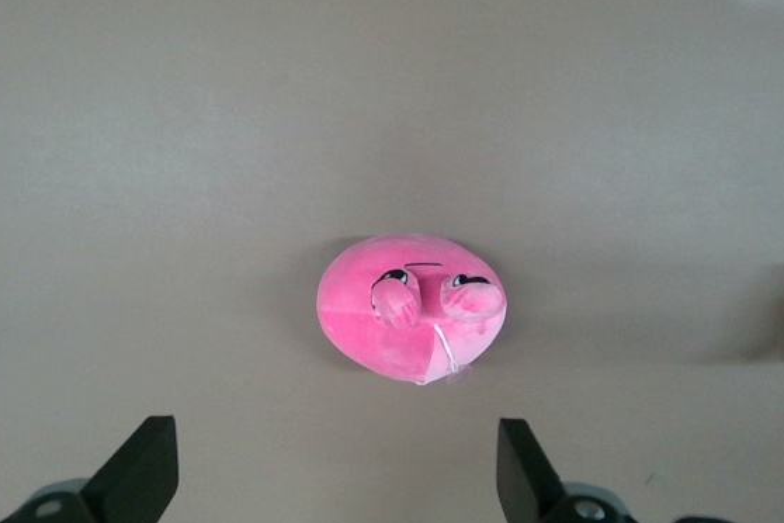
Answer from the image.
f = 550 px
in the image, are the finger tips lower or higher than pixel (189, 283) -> lower
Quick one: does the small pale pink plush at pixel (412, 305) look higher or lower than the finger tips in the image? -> higher
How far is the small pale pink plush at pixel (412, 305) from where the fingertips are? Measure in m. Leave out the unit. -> 0.285
